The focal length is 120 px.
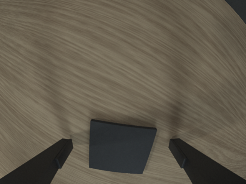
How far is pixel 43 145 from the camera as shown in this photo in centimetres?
9.8

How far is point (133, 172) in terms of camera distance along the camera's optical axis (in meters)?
0.097

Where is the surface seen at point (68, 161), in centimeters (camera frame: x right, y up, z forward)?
(-5.7, -7.3, 10.1)

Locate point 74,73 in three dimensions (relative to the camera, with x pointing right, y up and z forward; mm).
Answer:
(-37, 14, 86)

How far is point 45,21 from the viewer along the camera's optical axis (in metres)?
0.077

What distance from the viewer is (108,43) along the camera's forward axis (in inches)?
3.24

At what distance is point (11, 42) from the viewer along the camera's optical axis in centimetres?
7.9

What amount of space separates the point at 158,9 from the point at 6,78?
165 millimetres

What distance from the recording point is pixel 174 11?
0.077 metres

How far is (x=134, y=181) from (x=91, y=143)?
0.069 m

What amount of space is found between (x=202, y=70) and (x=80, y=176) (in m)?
0.165

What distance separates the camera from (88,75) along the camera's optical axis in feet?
0.283

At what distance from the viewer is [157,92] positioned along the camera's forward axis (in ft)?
0.290

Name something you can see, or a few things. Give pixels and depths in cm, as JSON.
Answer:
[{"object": "tile", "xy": [119, 146], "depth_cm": 9.2}]

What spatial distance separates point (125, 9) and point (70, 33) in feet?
0.154
